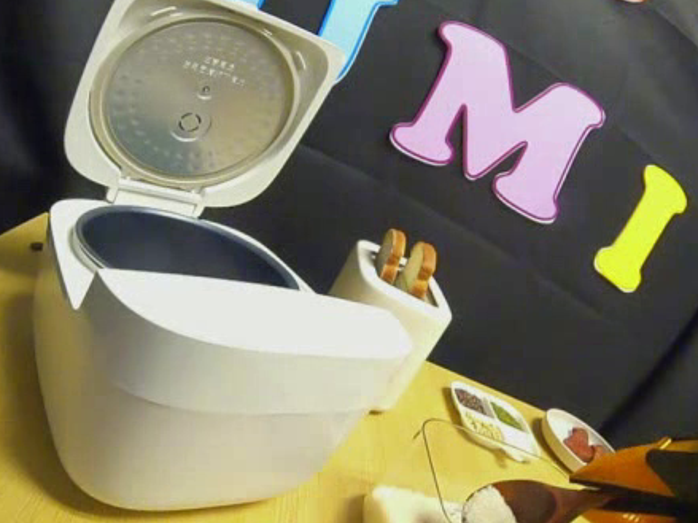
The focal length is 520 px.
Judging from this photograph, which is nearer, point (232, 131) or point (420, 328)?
point (232, 131)

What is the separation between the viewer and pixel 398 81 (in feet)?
2.648

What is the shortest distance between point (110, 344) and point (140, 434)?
0.066 m

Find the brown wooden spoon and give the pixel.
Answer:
(523, 511)

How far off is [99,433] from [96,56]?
34.9 centimetres

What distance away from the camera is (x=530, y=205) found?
912 mm

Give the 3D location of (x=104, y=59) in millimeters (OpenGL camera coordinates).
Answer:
(-191, 210, -376)

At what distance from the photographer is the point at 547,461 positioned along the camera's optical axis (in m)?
0.732

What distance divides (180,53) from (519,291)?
0.772 m

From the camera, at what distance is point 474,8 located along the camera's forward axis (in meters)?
0.782

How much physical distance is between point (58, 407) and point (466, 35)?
2.845ft

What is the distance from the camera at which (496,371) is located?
1.006 m

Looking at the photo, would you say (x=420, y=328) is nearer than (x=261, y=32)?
No

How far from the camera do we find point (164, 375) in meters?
0.236

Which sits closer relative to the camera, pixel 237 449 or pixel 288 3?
pixel 237 449

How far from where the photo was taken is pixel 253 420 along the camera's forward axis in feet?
0.925

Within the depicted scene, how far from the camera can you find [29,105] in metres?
0.679

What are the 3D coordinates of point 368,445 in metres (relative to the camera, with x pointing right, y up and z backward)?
(0.031, -0.231, -0.543)
